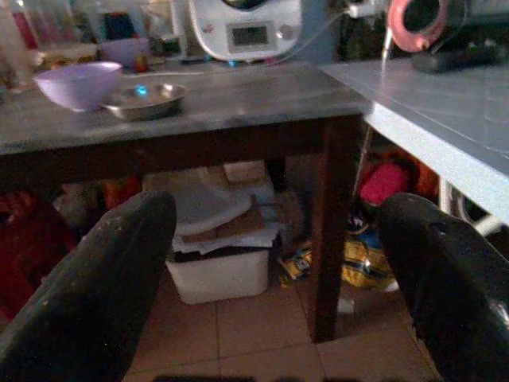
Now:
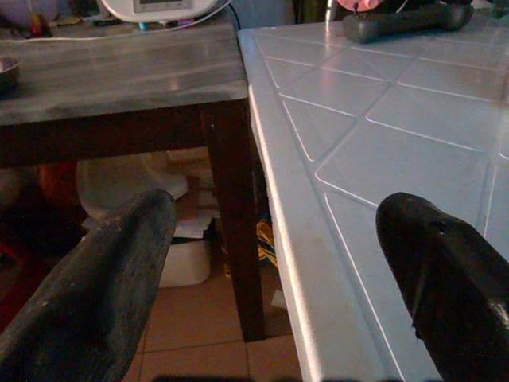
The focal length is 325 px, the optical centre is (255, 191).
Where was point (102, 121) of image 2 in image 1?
[264, 129]
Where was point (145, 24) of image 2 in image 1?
[234, 62]
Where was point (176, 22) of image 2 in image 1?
[263, 61]
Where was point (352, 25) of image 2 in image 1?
[425, 61]
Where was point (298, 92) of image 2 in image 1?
[419, 105]
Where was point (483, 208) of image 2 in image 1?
out of view
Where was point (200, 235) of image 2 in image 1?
[270, 244]
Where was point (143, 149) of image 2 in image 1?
[285, 152]
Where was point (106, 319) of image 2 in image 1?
on the gripper
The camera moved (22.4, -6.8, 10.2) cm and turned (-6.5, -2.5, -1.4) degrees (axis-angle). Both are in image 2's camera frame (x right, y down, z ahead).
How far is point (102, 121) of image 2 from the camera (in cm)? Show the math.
Same point in image 1: (264, 129)
Lens distortion: small
Without the rotation = (264, 129) rotated by (6.5, 2.5, 1.4) degrees = (281, 90)
Parallax in x = 281 - 102 = 179 px
Pixels from centre = 281 - 255 = 26 px
Depth = (focal length · move right - pixels from centre · move ahead) / parallax = (325 · 22.4 - 26 · 10.2) / 179 = (7280 - 265.2) / 179 = 7014.8 / 179 = 39.2 cm
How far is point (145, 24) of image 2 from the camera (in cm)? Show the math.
Same point in image 1: (234, 62)
Lens distortion: small
Without the rotation = (234, 62) rotated by (6.5, 2.5, 1.4) degrees = (251, 17)
Parallax in x = 251 - 145 = 106 px
Pixels from centre = 251 - 255 = -4 px
Depth = (focal length · move right - pixels from centre · move ahead) / parallax = (325 · 22.4 - (-4) · 10.2) / 106 = (7280 - (-40.8)) / 106 = 7320.8 / 106 = 69.1 cm
